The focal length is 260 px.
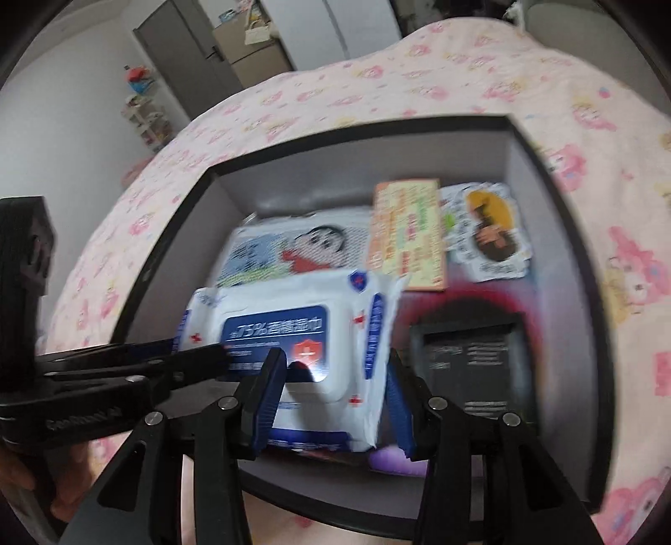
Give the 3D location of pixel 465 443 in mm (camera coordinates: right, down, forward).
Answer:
(37, 43, 55)

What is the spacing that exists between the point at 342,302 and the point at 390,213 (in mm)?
96

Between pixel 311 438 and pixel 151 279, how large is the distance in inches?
7.29

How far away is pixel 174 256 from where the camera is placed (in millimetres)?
210

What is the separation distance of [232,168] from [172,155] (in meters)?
0.84

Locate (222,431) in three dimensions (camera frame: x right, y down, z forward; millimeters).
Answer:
(-32, 42, 62)

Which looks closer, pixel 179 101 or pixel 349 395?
pixel 349 395

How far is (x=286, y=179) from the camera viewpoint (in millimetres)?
239

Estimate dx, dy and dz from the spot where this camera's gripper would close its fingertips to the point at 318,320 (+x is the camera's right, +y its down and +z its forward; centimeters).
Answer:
(-0.9, -1.8, 1.1)

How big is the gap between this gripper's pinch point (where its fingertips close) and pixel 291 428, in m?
0.04

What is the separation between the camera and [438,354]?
135mm

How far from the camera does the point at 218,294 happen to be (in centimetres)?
18.2

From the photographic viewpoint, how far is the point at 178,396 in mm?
160

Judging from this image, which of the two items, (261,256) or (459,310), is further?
(261,256)

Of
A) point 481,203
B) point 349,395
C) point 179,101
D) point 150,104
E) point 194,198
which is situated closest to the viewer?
point 349,395

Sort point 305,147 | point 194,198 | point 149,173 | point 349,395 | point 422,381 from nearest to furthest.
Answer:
1. point 422,381
2. point 349,395
3. point 305,147
4. point 194,198
5. point 149,173

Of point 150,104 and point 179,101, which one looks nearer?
point 150,104

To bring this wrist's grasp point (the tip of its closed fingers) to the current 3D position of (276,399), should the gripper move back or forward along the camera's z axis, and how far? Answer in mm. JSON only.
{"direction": "back", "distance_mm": 37}

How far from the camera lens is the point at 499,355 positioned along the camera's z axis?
122 mm

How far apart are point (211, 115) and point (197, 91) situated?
1.85 meters

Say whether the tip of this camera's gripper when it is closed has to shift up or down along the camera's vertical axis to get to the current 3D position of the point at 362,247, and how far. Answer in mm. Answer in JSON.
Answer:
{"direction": "up", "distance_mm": 67}

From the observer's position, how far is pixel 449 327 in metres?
0.14

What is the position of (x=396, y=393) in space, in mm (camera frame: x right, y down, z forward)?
(24, 38, 87)

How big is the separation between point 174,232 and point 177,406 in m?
0.15

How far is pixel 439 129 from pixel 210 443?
227 mm

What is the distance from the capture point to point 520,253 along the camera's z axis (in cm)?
14.5

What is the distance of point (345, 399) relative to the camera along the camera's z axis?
116mm
